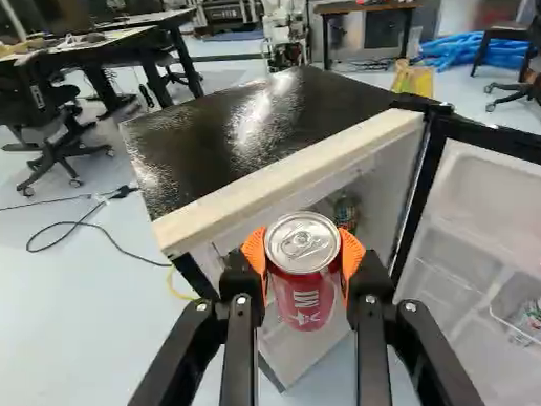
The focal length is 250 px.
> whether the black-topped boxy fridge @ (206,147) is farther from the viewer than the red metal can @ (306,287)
Yep.
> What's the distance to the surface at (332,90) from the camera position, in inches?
19.8 inches.
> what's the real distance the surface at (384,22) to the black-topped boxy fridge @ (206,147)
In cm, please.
339.2 centimetres.
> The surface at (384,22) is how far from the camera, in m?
2.729 metres.
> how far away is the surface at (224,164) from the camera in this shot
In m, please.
0.374 metres.
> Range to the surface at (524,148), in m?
0.301 metres.
